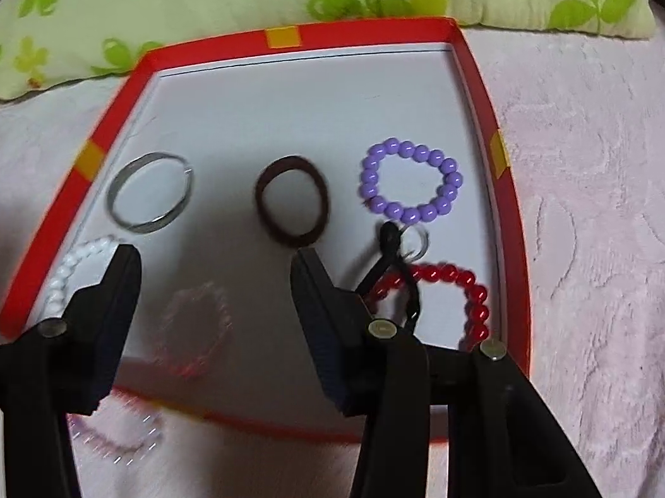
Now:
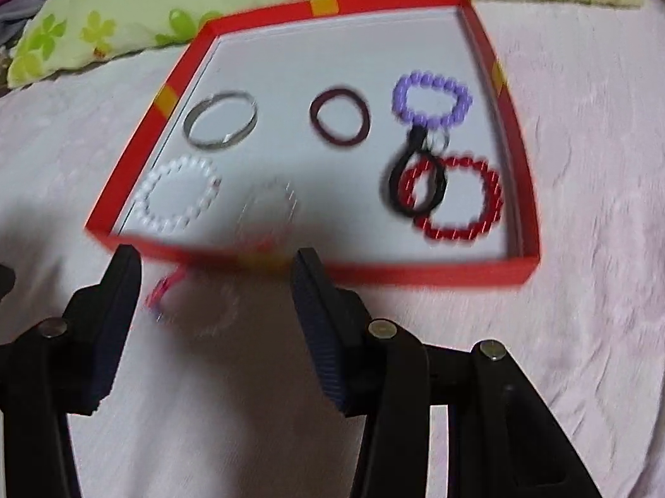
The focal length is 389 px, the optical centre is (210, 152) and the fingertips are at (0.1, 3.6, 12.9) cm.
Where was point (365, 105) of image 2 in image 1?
[325, 185]
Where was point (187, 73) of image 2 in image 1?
[117, 121]
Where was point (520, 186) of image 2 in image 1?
[512, 304]
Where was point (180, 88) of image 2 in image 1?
[107, 142]
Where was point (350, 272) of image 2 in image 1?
[283, 435]
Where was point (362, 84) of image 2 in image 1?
[324, 151]
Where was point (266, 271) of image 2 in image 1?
[188, 410]
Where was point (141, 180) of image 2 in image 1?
[58, 264]
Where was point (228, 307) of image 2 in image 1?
[147, 441]
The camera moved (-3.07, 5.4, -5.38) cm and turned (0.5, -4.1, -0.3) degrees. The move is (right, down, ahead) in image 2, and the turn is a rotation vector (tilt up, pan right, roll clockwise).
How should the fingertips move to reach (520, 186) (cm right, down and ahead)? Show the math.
Same point in image 1: (512, 304)
Lens distortion: too large to triangulate
Depth ≈ 16.3 cm
Right of the camera ≈ 17.0 cm
Down from the camera ≈ 1.8 cm
From the fingertips = (right, down, depth) - fingertips = (17.0, 1.8, 16.3) - (0.1, 3.6, 12.9) = (16.9, -1.8, 3.4) cm
Would closing now pinch that exact spot? no
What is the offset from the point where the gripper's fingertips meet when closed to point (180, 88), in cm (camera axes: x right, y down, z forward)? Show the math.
Same point in image 1: (107, 142)
Lens distortion: small
With the camera's turn undone = (107, 142) rotated by (-0.5, 4.1, 0.3) degrees = (136, 145)
Disparity in y = 145 - 88 = 57 px
Pixels from centre = 145 - 152 = -7 px
Depth = (focal length * move down - pixels from centre * move ahead) / disparity = (389 * 5.4 - (-7) * (-5.38)) / 57 = (2100.6 - 37.66) / 57 = 2062.94 / 57 = 36.2 cm
Right of the camera = (x - centre x) * depth / focal length = (180 - 210) * 36.2 / 389 = -2.8 cm
Down from the camera = (y - centre y) * depth / focal length = (88 - 152) * 36.2 / 389 = -6.0 cm
From the fingertips = (right, down, depth) - fingertips = (-2.8, -6.0, 36.2) - (0.1, 3.6, 12.9) = (-2.9, -9.6, 23.3) cm
Would closing now pinch that exact spot? no
